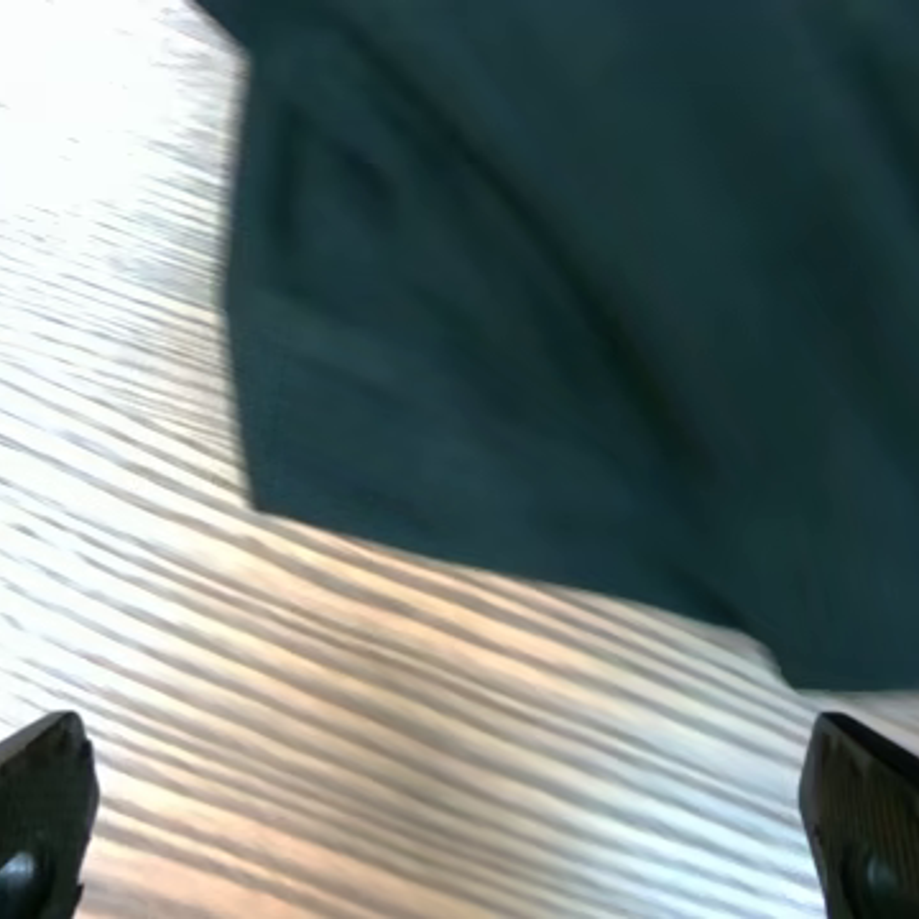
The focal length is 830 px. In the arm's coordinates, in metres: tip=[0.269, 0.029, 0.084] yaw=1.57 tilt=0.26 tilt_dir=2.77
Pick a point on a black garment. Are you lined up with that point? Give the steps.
Black garment: pixel (751, 310)
Spot straight below the gripper: (410, 519)
Gap right in the picture: about 0.078 m
Gap up in the picture: about 0.048 m
Picture right, in the arm's axes = (cos(yaw), sin(yaw)) = (cos(1.57), sin(1.57)) = (0.001, 1.000)
Picture up, in the arm's axes = (-sin(yaw), cos(yaw)) = (-1.000, 0.001)
Move = gap right * picture right + gap up * picture up = 0.078 * (0.001, 1.000) + 0.048 * (-1.000, 0.001) = (-0.048, 0.078) m
New position = tip + move = (0.269, 0.029) + (-0.048, 0.078) = (0.221, 0.107) m
Distance to move = sqrt((-0.048)^2 + 0.078^2) = 0.092 m
Lined up (within 0.02 m)? 0.092 >= 0.02, so no
